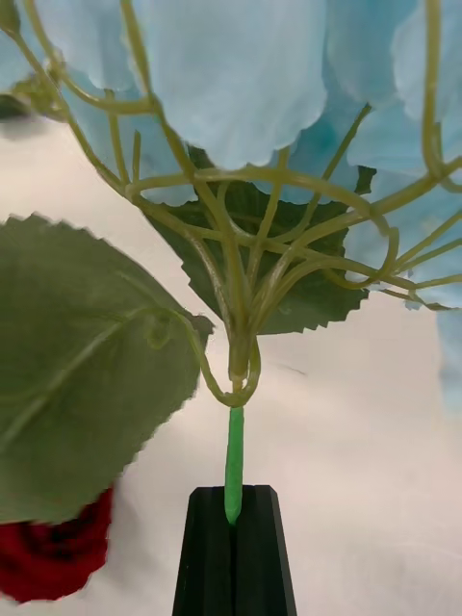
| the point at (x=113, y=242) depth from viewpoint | 25 centimeters. |
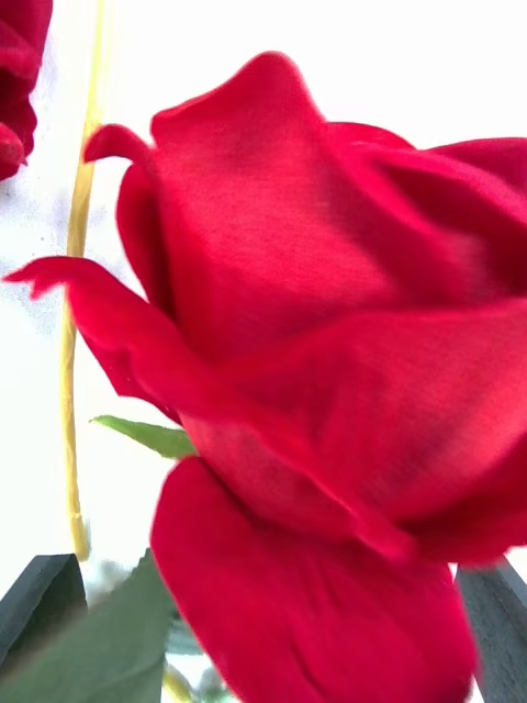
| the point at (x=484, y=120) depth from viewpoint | 9 centimeters. |
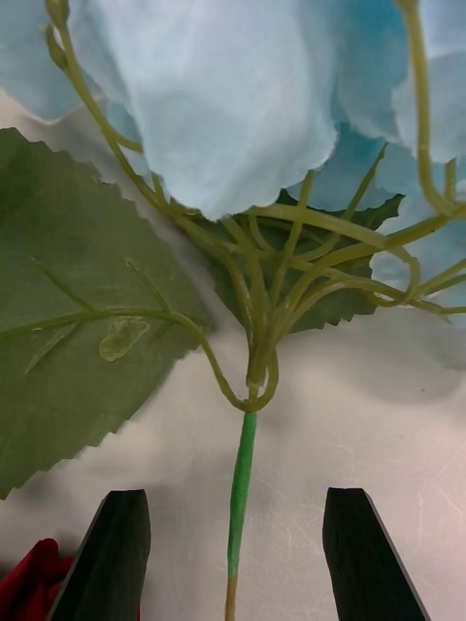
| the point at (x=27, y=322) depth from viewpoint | 10 centimeters. |
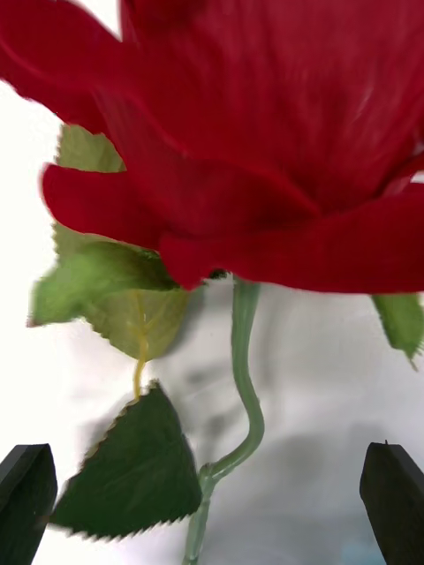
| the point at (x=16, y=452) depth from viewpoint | 9 centimeters. |
